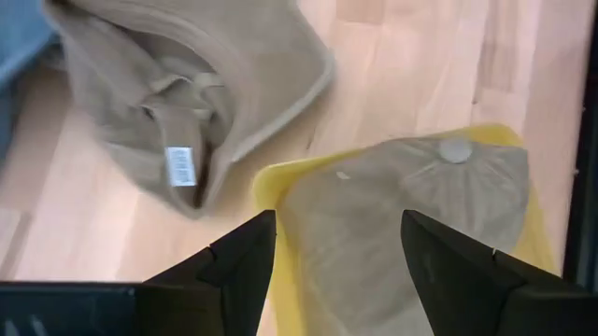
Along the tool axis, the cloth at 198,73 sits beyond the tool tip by 8 inches.
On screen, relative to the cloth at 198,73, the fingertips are lower.
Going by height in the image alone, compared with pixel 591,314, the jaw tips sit higher.
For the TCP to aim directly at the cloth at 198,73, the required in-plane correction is 4 inches to the left and 2 inches up.
